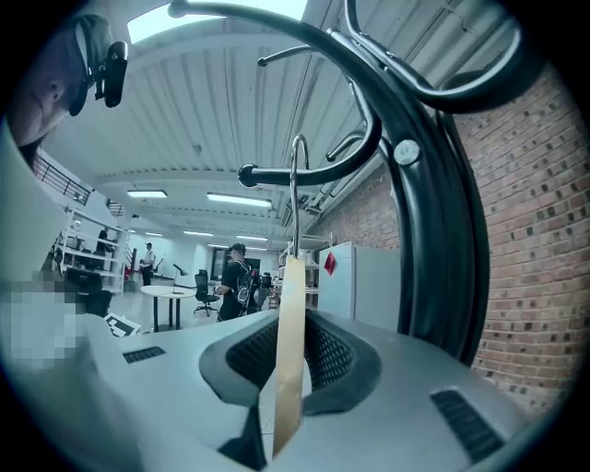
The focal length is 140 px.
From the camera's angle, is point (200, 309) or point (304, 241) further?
point (200, 309)

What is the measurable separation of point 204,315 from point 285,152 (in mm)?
3756

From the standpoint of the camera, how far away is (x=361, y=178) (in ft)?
5.480

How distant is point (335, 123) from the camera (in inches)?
50.97

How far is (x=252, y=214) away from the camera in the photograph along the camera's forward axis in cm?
377.1

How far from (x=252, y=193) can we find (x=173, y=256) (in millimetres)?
4167

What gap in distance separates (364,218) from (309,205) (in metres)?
1.081

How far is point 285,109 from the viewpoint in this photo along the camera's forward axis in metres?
1.164

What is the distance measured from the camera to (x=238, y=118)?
4.050ft

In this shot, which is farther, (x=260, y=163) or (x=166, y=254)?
(x=166, y=254)

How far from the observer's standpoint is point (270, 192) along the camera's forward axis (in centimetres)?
271.1

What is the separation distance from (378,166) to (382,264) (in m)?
1.211

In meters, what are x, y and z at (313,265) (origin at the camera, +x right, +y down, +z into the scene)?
(0.280, 0.467, 2.117)

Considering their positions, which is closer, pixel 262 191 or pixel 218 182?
pixel 218 182

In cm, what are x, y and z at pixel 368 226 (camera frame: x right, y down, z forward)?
(86.7, -11.4, 155.8)

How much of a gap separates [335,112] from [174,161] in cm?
247.8

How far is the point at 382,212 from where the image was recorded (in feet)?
4.457

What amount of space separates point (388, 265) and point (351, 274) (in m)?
0.386

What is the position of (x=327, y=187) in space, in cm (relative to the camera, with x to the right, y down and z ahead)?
(46.0, -69.6, 192.4)

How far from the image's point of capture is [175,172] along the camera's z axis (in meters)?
1.892

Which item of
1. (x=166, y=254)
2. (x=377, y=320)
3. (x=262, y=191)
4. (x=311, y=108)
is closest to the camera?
(x=377, y=320)

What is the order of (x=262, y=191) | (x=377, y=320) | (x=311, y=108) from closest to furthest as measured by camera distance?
(x=377, y=320)
(x=311, y=108)
(x=262, y=191)

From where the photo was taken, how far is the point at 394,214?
1198mm
